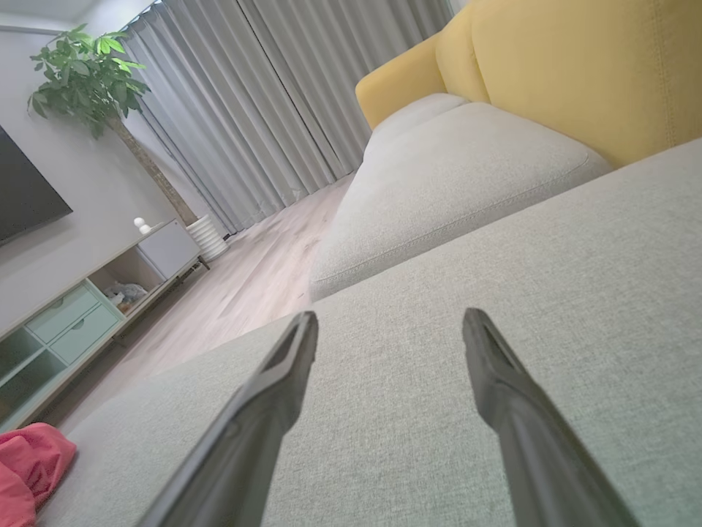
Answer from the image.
> Please report the distance between the lens and the leafy plant at (91, 80). Reply in plain English.
Seen from the camera, the leafy plant at (91, 80) lies at a depth of 2.798 m.
> From this vantage point, how far off is the low cabinet at (61, 323)? Reply in plain English.
The z-distance from the camera to the low cabinet at (61, 323) is 1.987 m.
> Measure the straight-line distance from the leafy plant at (91, 80) to the low cabinet at (61, 323). Reply in plain English.
The segment joining the leafy plant at (91, 80) and the low cabinet at (61, 323) has a length of 1.848 m.
